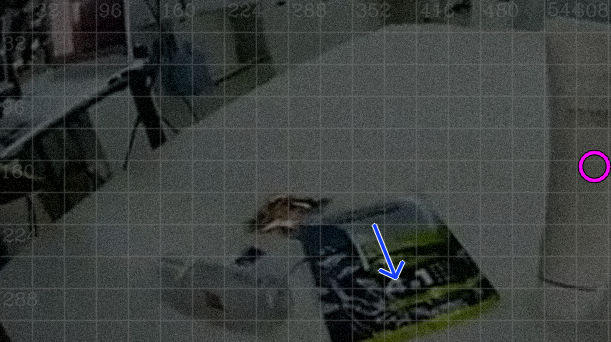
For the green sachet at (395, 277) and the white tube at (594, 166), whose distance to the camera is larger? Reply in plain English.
It would be the green sachet.
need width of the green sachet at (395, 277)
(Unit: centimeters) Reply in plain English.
I'd put it at 12.0 centimeters.
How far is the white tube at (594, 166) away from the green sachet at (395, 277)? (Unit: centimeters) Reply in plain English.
Around 16.5 centimeters.
